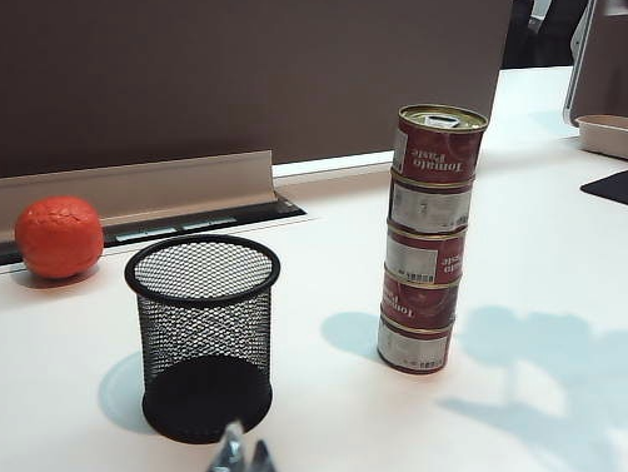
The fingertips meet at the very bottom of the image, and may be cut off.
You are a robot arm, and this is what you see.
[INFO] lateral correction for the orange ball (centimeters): 19.6 to the left
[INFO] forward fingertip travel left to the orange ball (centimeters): 35.5
